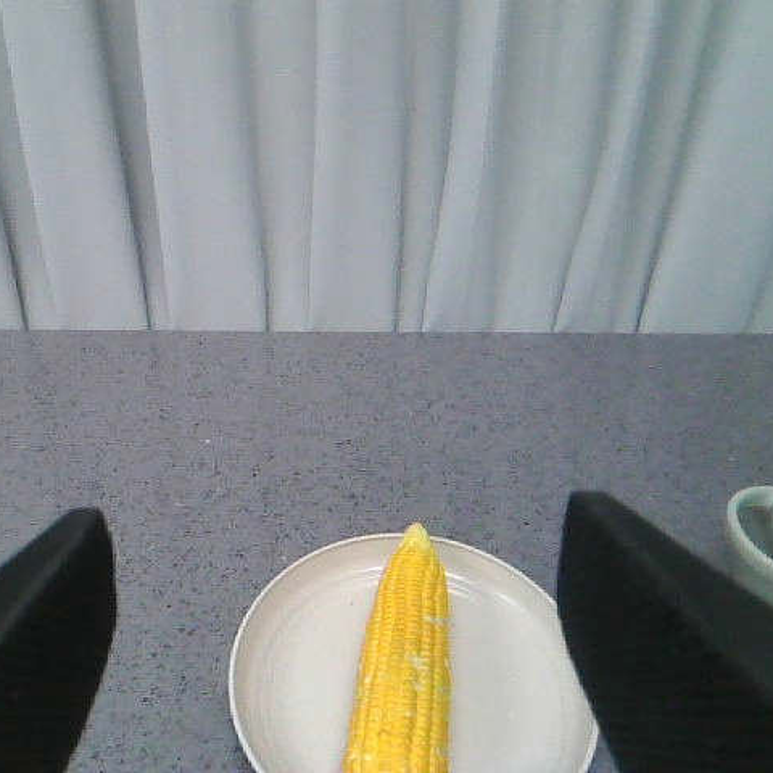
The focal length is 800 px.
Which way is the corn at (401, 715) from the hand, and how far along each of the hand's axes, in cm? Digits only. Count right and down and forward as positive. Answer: 3.5, 22.4, 18.7
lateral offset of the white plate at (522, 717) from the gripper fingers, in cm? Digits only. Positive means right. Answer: 10.3
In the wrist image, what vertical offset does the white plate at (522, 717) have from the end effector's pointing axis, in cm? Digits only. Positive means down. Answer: 26.4
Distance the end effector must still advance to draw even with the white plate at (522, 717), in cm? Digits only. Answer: 22.3
